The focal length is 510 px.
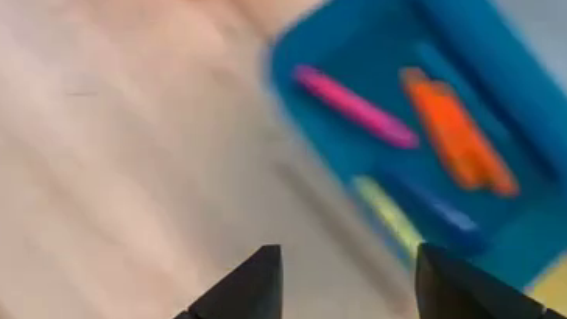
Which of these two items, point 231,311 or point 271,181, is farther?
point 271,181

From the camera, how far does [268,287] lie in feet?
0.276

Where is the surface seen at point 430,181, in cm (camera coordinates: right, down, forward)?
(9.5, 1.4, 32.3)

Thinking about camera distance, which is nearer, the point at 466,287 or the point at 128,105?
the point at 466,287

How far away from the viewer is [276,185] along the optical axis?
1.049 feet

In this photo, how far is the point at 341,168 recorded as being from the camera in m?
0.314

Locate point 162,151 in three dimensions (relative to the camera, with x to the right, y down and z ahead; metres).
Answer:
(-0.074, -0.005, 0.318)

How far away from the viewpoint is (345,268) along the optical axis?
31.6 centimetres

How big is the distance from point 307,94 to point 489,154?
0.402ft

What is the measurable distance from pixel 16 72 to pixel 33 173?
6.4cm

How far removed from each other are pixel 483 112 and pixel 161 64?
0.209m

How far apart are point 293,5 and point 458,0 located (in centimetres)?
10.5

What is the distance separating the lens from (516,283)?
0.863ft

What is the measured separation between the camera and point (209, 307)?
76 mm

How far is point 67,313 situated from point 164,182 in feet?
0.314

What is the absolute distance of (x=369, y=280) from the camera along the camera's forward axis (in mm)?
316

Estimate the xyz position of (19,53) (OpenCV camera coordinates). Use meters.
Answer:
(-0.163, -0.065, 0.321)

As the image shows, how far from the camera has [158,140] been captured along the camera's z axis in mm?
319

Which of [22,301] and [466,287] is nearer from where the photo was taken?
[466,287]

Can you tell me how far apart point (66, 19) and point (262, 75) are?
0.417 ft

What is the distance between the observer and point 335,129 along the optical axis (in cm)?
32.6
